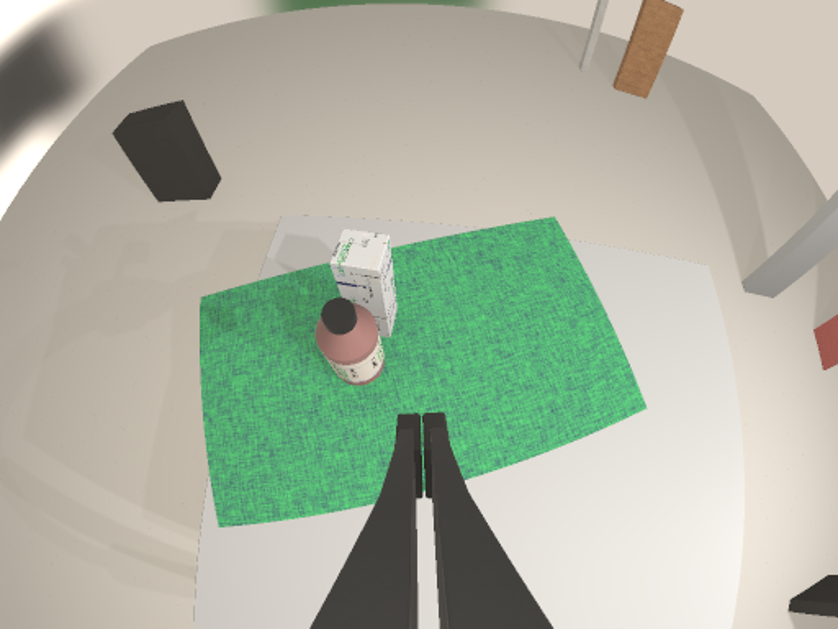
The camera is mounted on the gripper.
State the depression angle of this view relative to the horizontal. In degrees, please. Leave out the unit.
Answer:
64
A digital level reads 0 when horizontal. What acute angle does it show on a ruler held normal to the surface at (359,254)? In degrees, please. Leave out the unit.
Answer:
90
